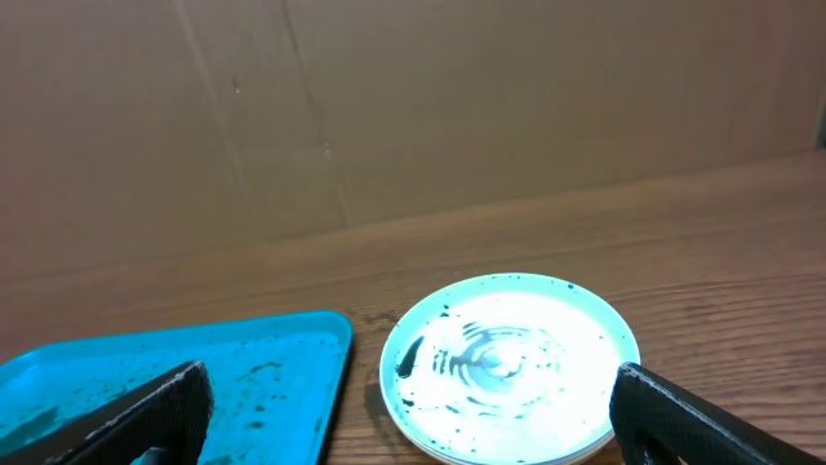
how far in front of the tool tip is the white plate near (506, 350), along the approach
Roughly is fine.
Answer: Moving straight along its axis, the tool tip reaches the level of the white plate after 197 millimetres.
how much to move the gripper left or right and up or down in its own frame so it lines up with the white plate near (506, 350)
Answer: The alignment correction needed for the white plate near (506, 350) in the gripper's own frame is 77 millimetres to the right and 157 millimetres down.
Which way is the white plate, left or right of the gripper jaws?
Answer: With the gripper as reference, the white plate sits to the right.
